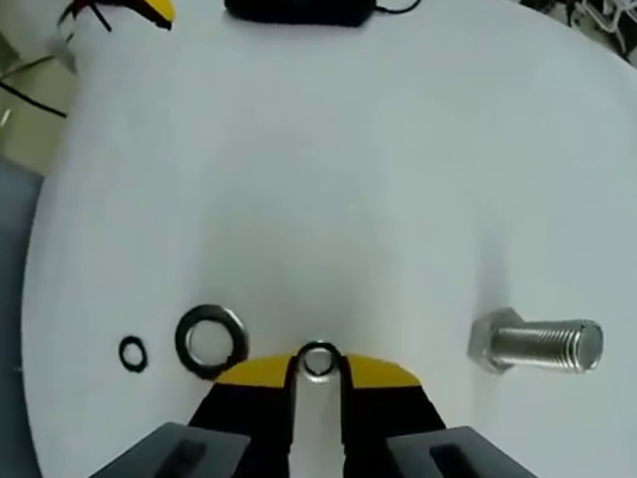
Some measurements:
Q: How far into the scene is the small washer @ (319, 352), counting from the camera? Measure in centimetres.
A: 12.9 cm
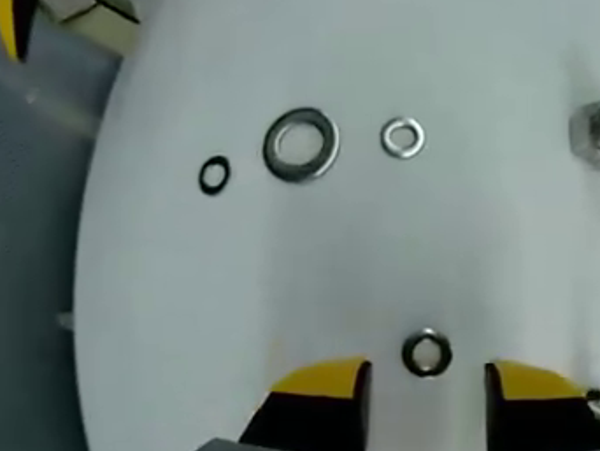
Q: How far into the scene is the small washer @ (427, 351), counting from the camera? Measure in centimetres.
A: 13.1 cm
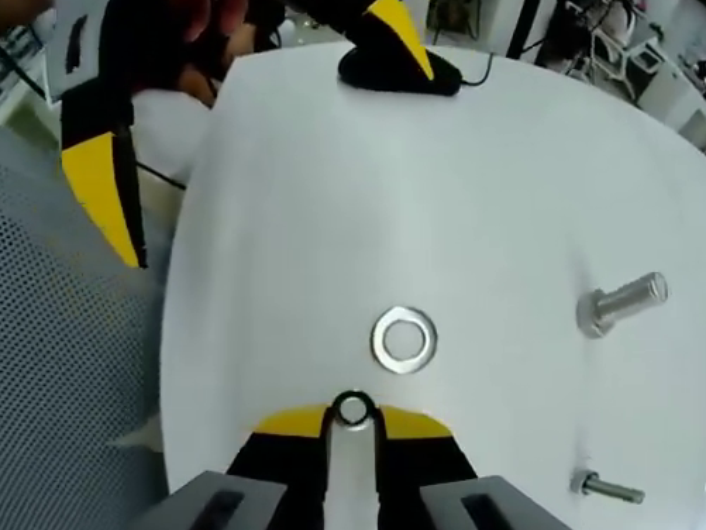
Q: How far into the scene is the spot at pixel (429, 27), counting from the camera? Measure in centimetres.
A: 150.5 cm
